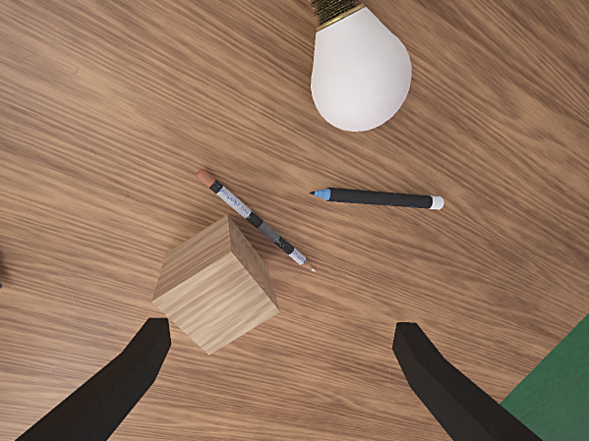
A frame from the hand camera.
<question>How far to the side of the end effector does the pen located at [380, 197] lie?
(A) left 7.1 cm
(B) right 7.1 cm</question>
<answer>(B)</answer>
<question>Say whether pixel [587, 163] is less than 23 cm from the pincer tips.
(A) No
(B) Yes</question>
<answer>(A)</answer>
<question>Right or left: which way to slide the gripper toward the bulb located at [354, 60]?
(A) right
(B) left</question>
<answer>(A)</answer>
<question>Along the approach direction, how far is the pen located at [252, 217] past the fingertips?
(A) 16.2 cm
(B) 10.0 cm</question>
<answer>(B)</answer>
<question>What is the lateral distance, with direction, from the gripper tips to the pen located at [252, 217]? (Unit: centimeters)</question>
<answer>Left 2.0 cm.</answer>
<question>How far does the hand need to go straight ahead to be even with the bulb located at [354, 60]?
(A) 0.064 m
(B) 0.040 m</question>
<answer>(A)</answer>
